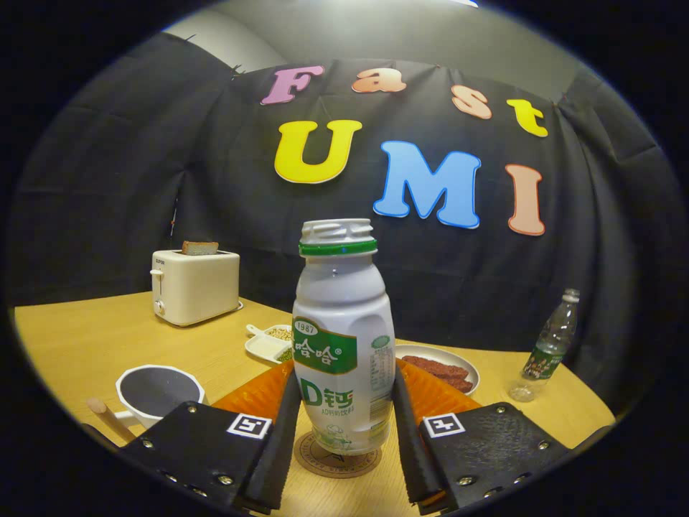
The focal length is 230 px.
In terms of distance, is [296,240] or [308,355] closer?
[308,355]

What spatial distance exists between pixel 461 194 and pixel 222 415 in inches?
31.97

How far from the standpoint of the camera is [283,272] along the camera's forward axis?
2.702ft

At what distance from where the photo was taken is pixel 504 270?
65.3 cm

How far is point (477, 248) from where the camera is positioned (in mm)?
673

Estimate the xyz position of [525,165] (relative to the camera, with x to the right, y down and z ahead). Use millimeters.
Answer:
(675, -413, 621)

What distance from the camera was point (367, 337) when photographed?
3.74 inches

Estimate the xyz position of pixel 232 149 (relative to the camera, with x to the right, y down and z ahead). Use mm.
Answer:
(-543, -611, 939)

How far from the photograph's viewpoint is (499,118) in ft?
2.068

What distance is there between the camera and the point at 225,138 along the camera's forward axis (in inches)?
37.95

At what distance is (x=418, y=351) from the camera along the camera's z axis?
1.267 ft

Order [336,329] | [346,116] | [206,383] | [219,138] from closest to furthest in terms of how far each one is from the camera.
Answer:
[336,329], [206,383], [346,116], [219,138]

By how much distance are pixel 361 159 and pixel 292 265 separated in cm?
49.0

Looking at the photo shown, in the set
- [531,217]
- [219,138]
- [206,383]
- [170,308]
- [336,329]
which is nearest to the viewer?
[336,329]

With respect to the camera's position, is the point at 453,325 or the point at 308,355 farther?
the point at 453,325

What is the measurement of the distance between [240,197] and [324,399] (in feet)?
3.227

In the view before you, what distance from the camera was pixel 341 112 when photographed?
30.70 inches

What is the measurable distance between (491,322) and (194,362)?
0.838 meters

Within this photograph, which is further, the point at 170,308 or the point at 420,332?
the point at 420,332

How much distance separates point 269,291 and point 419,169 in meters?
0.725

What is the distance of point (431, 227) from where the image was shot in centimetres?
70.4

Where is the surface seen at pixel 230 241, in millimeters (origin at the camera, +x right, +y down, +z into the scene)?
(-472, -84, 897)

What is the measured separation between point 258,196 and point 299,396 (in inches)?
35.70
